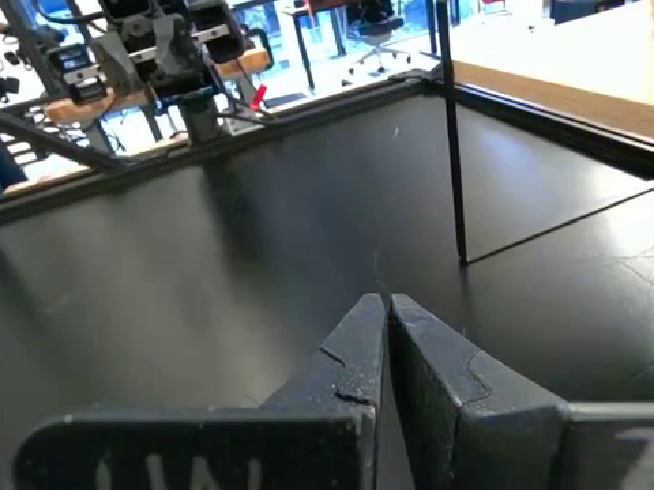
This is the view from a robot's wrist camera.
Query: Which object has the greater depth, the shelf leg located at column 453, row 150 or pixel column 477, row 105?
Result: In this photo, of the shelf leg located at column 453, row 150 and pixel column 477, row 105, the more distant one is pixel column 477, row 105.
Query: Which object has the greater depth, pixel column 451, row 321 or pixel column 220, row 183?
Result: In this photo, of pixel column 451, row 321 and pixel column 220, row 183, the more distant one is pixel column 220, row 183.
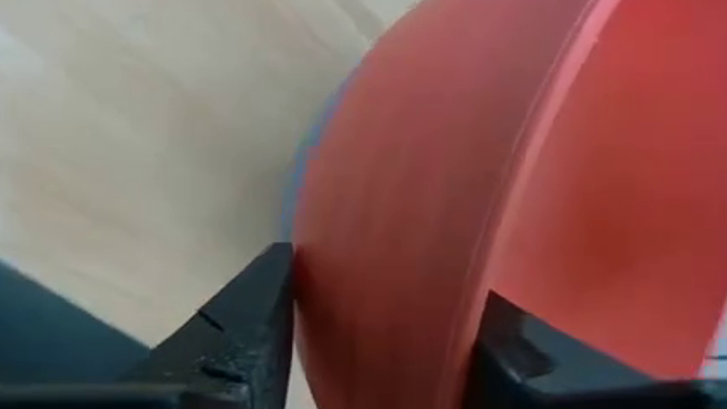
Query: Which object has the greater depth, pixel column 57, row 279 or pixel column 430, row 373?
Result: In this photo, of pixel column 57, row 279 and pixel column 430, row 373, the more distant one is pixel column 57, row 279.
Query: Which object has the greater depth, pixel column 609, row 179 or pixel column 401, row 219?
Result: In this photo, of pixel column 609, row 179 and pixel column 401, row 219, the more distant one is pixel column 609, row 179.
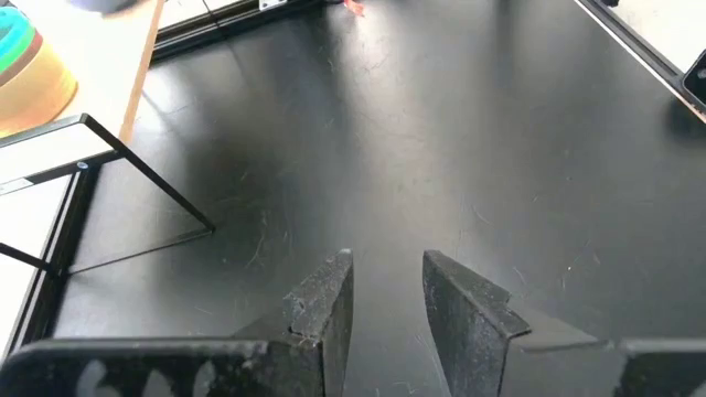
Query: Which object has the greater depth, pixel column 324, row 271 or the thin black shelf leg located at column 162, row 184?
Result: In this photo, of pixel column 324, row 271 and the thin black shelf leg located at column 162, row 184, the more distant one is the thin black shelf leg located at column 162, row 184.
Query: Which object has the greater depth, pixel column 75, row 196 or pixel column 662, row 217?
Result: In this photo, of pixel column 75, row 196 and pixel column 662, row 217, the more distant one is pixel column 75, row 196.
